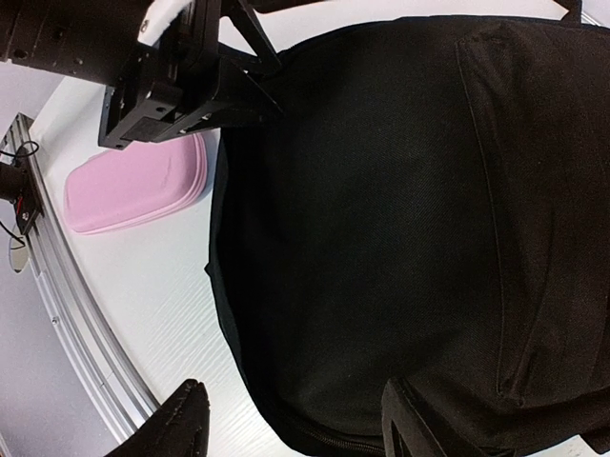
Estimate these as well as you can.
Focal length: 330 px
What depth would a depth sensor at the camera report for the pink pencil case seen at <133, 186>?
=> 31.9 centimetres
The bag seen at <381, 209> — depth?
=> 18.7 centimetres
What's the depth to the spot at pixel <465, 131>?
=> 16.9 centimetres
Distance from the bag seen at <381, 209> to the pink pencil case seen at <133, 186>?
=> 26.2 centimetres
